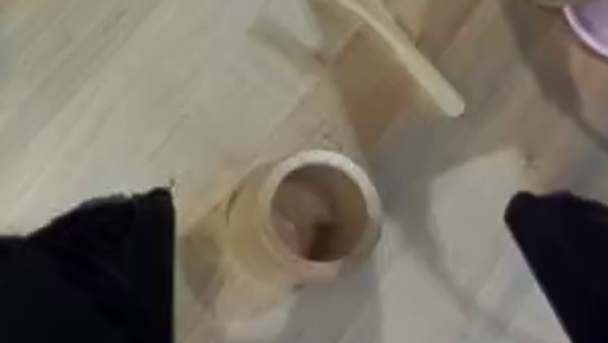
**How far does the container at column 302, row 216 lie from the point of view of this shot in m? No need to be exact. Answer in a sentence.**
I'd estimate 0.38 meters.

**So how far is point column 430, row 339 from the container at column 302, row 216 in m? No need to be exact. Tell me briefly.**
approx 0.09 meters

**What's the camera's distance to point column 430, row 339 in m? No need to be exact. Tell me briefly.**
0.40 meters or so.

**Tell me if point column 230, row 339 is beyond 0.7 meters from the camera.**
No.

**Find the real distance, not the image one, between point column 230, row 339 and point column 558, row 49. (Unit: m) No need to be exact. Answer in a sentence.**
I get 0.25 meters.

